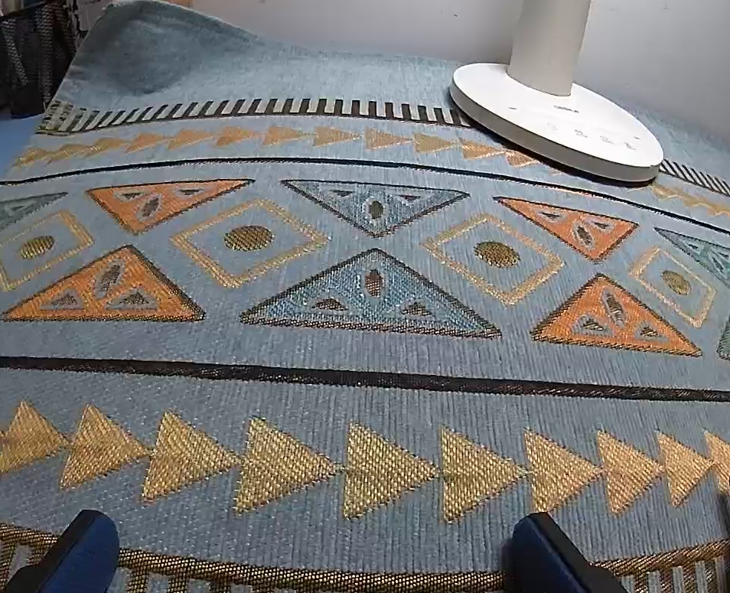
What depth does the camera see point (167, 209) at, in inches? Number only.
7.4

What distance is there between point (155, 270) and point (295, 337), in inches? Number only.
2.4

Which of these two is further from the camera: point (155, 270), point (330, 23)?
point (330, 23)

So how far away from us is point (252, 137) in this picture, in inches? Number only.
9.4

